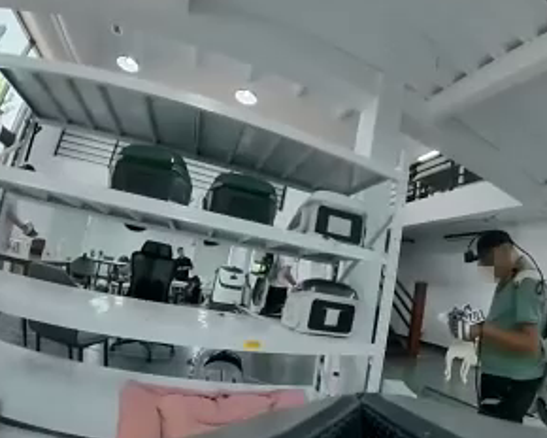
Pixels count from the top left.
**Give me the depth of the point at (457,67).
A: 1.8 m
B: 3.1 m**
A

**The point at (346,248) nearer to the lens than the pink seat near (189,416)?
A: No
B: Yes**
A

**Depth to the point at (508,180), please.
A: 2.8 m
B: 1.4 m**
A

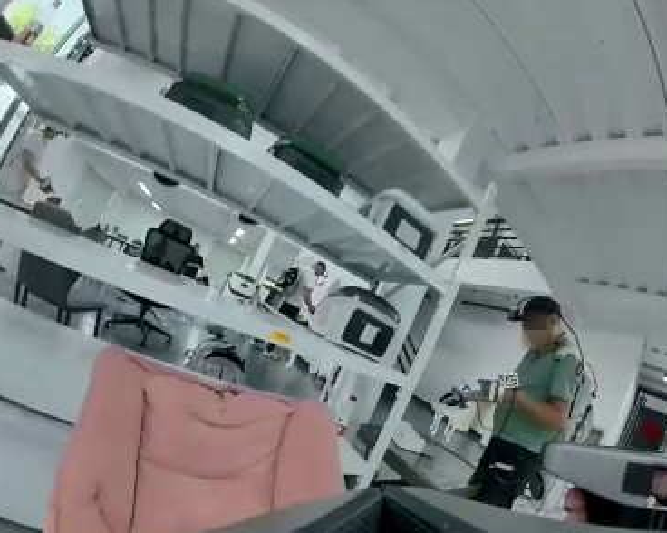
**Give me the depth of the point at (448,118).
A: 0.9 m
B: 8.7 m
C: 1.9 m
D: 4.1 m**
C

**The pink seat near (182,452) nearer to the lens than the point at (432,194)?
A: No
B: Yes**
B

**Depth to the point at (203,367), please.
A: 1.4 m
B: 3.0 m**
A

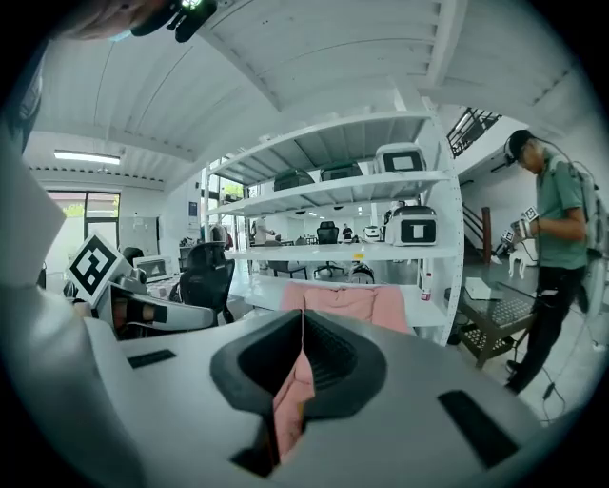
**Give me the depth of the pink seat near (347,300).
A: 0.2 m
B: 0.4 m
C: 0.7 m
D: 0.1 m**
C

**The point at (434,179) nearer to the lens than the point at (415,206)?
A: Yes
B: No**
A

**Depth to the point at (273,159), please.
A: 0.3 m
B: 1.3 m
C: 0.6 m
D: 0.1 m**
B

